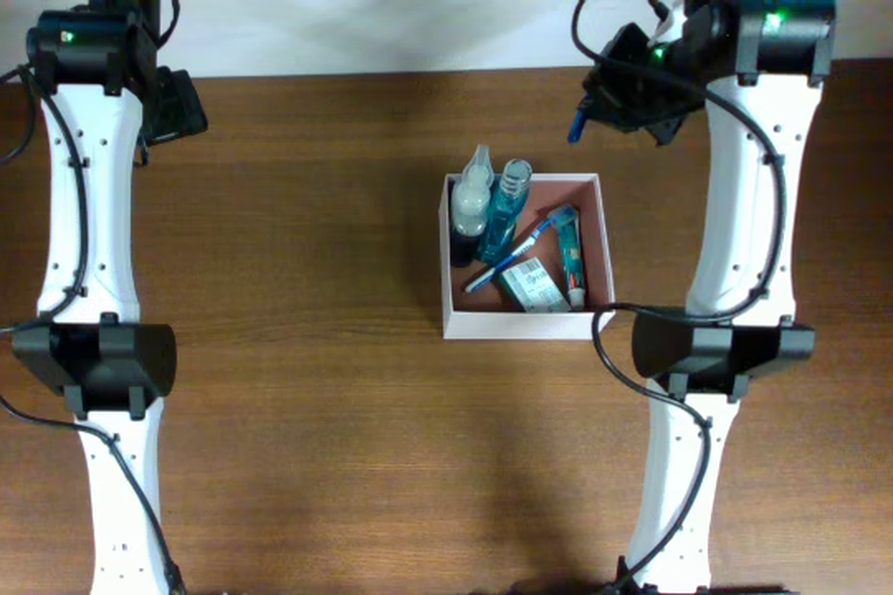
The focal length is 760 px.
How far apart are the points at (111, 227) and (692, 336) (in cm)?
43.7
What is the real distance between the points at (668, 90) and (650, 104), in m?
0.027
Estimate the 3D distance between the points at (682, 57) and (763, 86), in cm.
11.0
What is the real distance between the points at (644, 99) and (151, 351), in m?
0.478
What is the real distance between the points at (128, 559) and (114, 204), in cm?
31.1
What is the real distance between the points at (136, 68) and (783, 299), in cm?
51.4
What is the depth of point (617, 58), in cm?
68.4
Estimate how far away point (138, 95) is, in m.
0.593
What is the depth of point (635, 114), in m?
0.693
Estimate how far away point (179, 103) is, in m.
0.753
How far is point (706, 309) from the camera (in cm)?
56.6
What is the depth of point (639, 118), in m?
0.694
